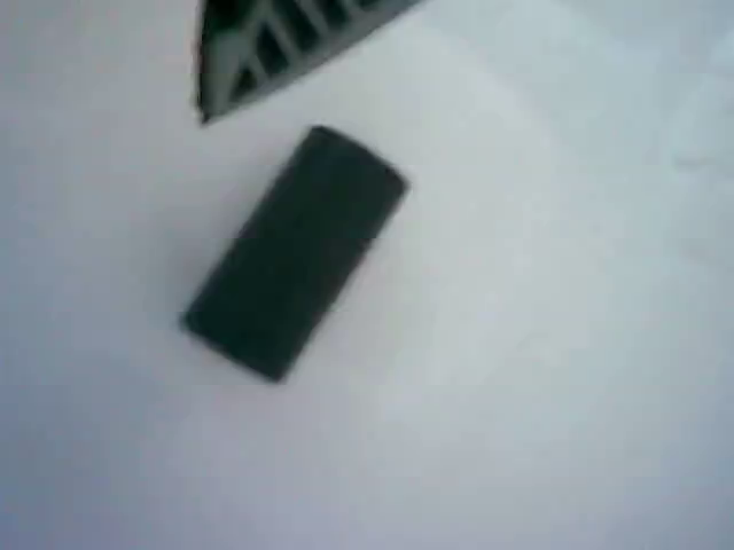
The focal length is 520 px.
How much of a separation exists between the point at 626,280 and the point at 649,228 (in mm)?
21

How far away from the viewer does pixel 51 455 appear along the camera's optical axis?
21.5 centimetres

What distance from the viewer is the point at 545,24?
20.3 cm

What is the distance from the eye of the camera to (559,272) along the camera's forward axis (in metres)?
0.19

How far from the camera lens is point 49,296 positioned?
8.73 inches

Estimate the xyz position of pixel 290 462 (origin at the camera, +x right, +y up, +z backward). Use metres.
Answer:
(-0.027, -0.076, -0.202)

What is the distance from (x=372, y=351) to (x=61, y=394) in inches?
5.16

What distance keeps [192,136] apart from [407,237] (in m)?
0.10

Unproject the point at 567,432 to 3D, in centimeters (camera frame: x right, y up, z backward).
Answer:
(7.5, -6.0, -18.9)

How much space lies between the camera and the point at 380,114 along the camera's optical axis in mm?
210

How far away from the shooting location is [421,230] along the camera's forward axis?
8.01 inches

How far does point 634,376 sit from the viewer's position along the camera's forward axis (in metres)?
0.19

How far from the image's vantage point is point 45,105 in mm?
229

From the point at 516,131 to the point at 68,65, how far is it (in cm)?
19.3
